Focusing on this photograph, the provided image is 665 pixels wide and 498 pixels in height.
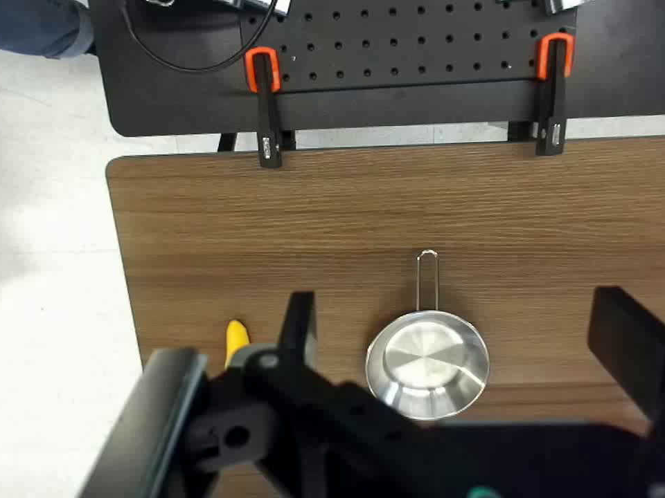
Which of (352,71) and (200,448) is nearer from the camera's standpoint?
(200,448)

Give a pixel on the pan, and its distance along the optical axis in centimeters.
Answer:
(428, 359), 56.7 centimeters

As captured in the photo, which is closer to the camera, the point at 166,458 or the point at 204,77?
the point at 166,458

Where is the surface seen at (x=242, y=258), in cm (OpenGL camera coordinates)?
(-9.6, -1.0, -55.6)

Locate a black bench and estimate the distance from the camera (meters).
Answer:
[410, 108], 0.487 meters

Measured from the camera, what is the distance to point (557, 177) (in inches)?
19.59

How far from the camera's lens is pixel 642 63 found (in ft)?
1.50

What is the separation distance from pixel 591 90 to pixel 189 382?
19.28 inches

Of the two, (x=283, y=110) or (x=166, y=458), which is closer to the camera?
(x=166, y=458)

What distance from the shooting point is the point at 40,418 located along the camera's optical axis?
154.6 centimetres

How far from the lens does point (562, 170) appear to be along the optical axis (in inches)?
19.49

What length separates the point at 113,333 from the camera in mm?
1422

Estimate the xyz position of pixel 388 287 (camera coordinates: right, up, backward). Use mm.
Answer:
(62, -42, -552)

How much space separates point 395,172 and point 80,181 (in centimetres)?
102.8

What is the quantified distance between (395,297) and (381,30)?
0.27 meters

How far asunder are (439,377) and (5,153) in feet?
3.94

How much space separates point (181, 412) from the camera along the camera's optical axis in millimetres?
98

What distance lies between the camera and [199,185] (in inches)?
21.03

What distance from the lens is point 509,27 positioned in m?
0.45
